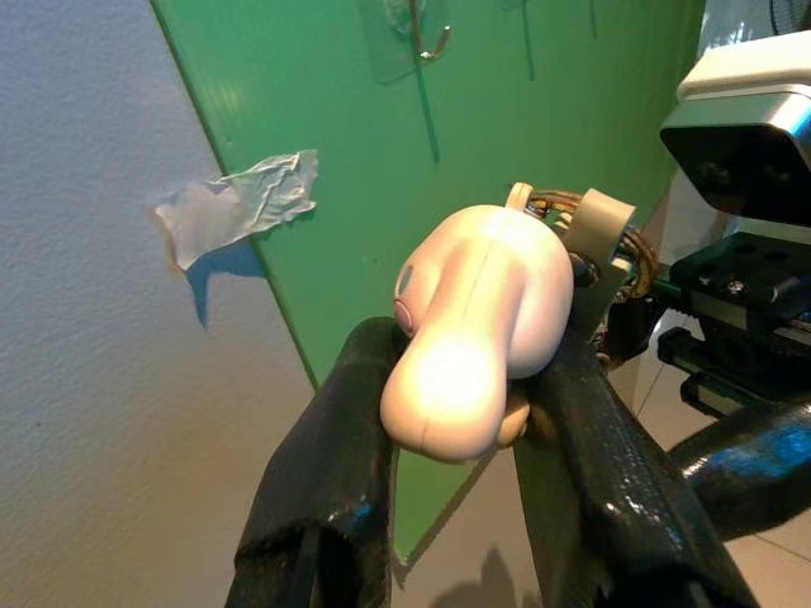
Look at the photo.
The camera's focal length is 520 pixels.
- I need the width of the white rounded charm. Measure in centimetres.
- Around 2.5 centimeters.
